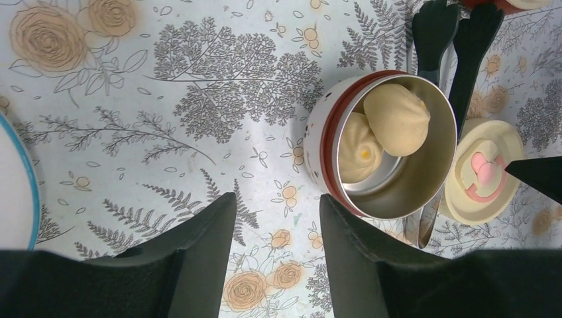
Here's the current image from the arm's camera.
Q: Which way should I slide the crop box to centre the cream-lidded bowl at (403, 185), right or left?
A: right
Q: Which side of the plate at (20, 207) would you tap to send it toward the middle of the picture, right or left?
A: left
